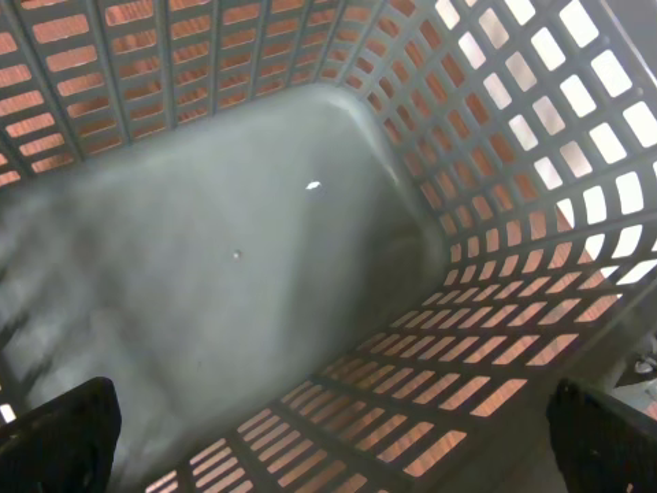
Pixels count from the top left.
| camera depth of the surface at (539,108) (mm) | 285 |
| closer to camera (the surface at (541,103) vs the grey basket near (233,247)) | surface at (541,103) |
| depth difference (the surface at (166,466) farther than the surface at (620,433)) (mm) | 234 |
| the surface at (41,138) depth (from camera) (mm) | 290 |
